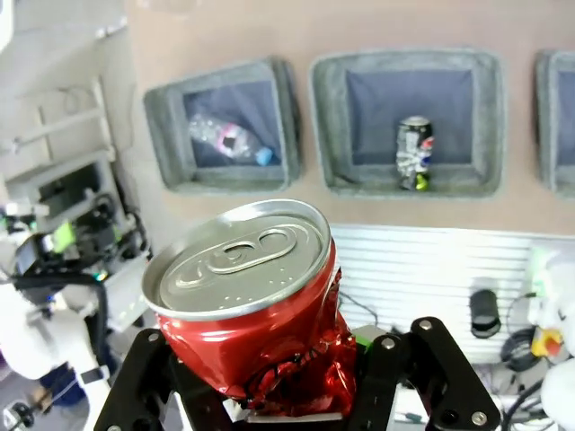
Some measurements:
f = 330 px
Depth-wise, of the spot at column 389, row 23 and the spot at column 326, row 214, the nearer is the spot at column 389, row 23.
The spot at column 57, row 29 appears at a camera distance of 171 centimeters.
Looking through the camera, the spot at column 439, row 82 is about 44 centimeters away.
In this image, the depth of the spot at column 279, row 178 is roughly 62 centimeters.
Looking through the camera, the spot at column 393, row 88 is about 48 centimeters away.
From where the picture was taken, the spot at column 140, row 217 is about 227 centimeters away.
